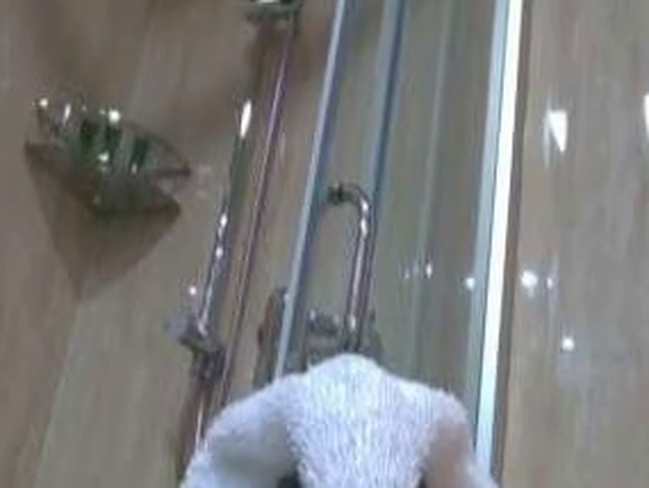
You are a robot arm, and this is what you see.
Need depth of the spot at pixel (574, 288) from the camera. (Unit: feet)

about 3.6 feet

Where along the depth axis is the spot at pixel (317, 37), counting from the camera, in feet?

about 4.8 feet

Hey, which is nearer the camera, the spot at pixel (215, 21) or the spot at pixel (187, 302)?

the spot at pixel (187, 302)

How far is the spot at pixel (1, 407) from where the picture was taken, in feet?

about 4.5 feet

